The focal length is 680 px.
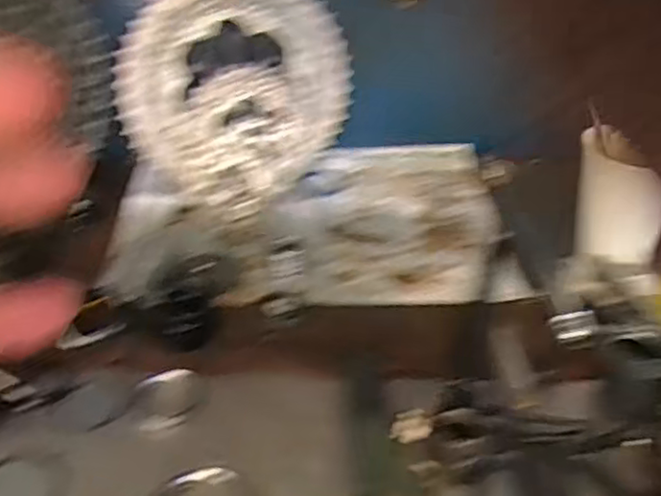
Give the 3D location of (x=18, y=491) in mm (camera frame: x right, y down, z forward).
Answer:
(-161, 126, 346)

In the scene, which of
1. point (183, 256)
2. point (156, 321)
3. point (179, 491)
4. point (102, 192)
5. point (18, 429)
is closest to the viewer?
point (179, 491)

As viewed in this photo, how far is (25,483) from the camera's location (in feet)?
1.15

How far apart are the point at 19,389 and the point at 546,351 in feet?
1.04

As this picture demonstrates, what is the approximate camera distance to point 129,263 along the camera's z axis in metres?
0.49

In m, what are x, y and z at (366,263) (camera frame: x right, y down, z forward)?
(0.027, 0.011, 0.504)

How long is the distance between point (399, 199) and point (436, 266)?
8.6 cm

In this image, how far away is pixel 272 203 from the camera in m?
0.56

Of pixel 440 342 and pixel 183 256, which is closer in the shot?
pixel 440 342

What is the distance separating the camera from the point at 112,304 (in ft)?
1.46

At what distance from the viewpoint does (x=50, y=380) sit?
402 mm

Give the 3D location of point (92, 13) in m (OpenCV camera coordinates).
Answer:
(-0.184, -0.181, 0.516)

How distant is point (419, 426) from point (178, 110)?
0.32 meters

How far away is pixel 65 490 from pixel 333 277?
0.737 feet

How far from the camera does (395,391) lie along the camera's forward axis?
1.287 feet

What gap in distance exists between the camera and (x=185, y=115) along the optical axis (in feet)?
1.76

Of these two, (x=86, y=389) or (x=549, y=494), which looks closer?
(x=549, y=494)

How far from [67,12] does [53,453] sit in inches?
12.96

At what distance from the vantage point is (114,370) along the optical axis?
1.345ft

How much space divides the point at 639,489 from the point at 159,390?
0.854 feet

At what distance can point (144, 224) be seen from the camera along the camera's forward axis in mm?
541

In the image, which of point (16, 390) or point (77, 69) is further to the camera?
point (77, 69)

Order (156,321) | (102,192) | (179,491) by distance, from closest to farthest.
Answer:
(179,491), (156,321), (102,192)
